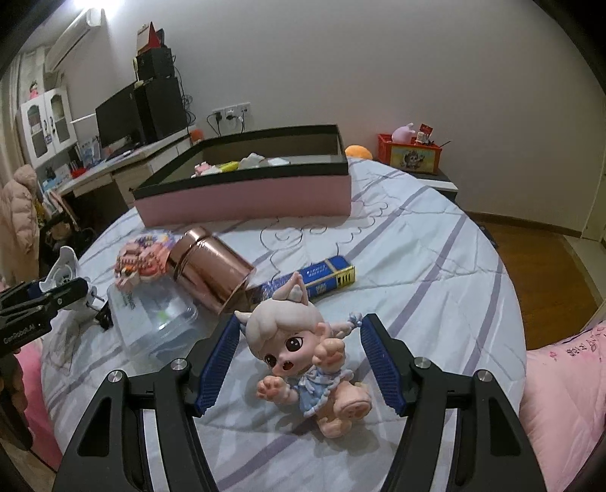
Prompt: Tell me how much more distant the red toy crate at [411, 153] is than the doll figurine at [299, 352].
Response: Approx. 89.8cm.

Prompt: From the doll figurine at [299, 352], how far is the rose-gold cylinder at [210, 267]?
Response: Approx. 7.9cm.

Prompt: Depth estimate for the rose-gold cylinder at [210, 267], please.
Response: Approx. 13.9cm.

